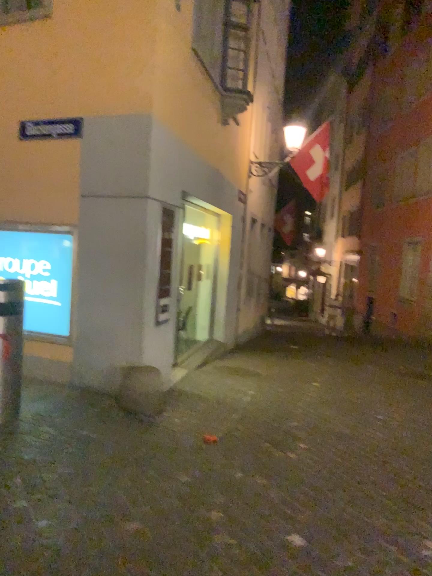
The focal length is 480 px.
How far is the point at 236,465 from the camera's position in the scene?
12.0 feet

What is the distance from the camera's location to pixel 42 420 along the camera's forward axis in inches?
164

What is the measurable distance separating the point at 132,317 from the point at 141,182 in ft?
4.47

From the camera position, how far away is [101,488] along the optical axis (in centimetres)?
315

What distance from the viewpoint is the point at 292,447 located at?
4.13 m

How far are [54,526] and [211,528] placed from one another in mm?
885

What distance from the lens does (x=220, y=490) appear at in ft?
10.6

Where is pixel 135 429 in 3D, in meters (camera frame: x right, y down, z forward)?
(-0.71, 1.30, 4.24)

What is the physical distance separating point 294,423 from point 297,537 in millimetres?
2059

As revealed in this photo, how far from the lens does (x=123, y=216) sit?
4.90 meters

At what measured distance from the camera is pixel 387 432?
4.68 metres

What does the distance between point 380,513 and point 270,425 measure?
1656mm

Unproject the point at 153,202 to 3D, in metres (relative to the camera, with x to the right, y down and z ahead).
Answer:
(-0.63, -0.80, 4.84)

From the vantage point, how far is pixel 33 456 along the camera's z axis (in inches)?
138

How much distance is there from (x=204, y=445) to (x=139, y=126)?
3.11m

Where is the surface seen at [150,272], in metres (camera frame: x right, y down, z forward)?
(-0.65, -0.09, 4.82)

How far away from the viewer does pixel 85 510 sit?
287cm
